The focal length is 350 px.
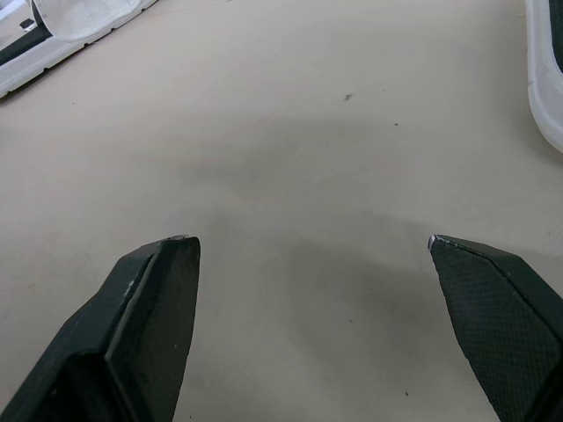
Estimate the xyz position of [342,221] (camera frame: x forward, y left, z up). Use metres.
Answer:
(0.132, -0.024, -0.004)

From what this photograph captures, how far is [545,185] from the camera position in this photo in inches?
4.58

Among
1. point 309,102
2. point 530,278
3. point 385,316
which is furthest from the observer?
point 309,102

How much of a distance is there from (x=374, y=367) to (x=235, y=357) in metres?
0.045

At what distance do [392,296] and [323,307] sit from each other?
0.023 m

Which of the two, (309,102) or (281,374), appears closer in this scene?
(281,374)

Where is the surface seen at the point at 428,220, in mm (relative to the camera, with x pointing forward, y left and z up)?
(120, -52, -3)

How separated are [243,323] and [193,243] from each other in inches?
1.57

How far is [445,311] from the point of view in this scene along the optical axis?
0.316 ft

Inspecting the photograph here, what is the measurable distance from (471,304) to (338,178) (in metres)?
0.078

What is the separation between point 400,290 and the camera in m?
0.106

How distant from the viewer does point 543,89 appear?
130mm

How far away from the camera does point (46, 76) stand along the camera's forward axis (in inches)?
14.94

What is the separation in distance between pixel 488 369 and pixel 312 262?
6.4cm

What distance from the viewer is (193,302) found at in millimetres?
90

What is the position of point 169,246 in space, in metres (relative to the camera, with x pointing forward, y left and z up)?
(0.079, 0.026, -0.008)

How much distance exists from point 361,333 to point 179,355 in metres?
0.054

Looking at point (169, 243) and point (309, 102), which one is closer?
point (169, 243)

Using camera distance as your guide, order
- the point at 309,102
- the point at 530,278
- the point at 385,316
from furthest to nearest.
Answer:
1. the point at 309,102
2. the point at 385,316
3. the point at 530,278

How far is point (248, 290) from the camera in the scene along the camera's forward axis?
0.413 ft

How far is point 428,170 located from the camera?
0.437 ft

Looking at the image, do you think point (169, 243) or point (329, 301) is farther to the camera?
point (329, 301)

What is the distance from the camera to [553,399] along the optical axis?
0.056 m
